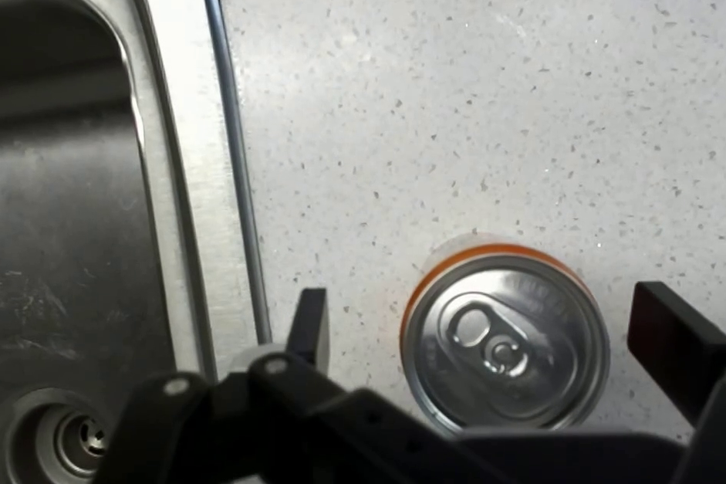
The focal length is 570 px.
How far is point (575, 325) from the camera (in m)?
0.155
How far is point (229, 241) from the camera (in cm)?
26.5
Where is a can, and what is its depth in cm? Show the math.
Location: (504, 337)
Edges: (401, 335), (605, 330)
Apparent span = √((605 - 401)² + (335 - 330)²) = 204 px
Real span ≈ 5.6 cm
Depth = focal length × real span / apparent span = 570 × 5.6 / 204 = 15.6 cm
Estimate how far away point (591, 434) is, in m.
0.099
